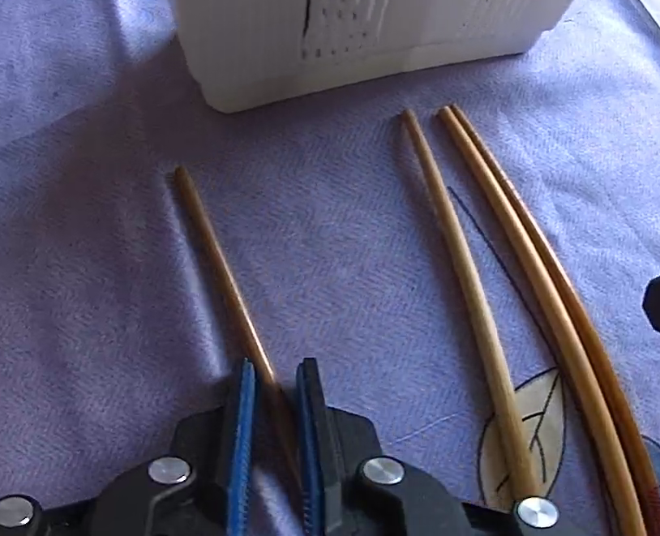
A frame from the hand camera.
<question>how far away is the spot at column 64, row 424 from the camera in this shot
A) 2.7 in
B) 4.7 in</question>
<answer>B</answer>
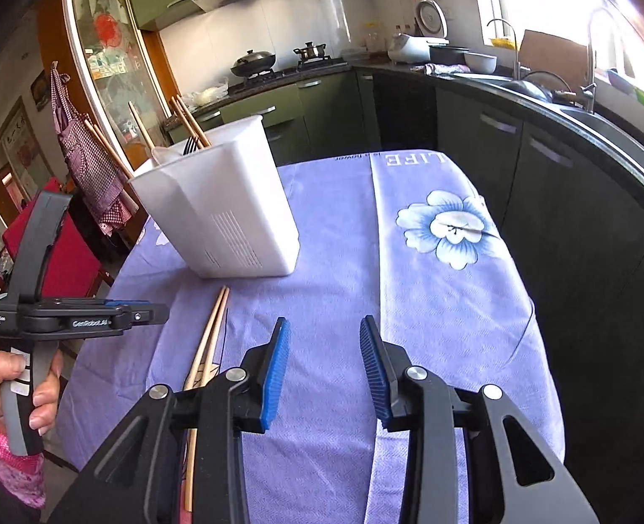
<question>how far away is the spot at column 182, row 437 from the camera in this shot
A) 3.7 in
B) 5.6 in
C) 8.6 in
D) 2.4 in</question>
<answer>D</answer>
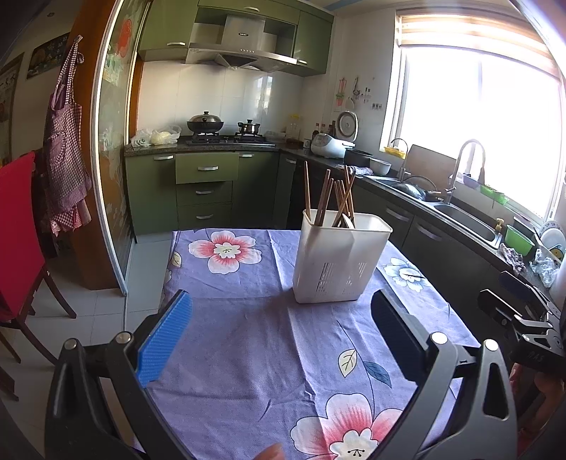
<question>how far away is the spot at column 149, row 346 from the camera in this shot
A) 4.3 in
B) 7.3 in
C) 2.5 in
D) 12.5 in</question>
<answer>C</answer>
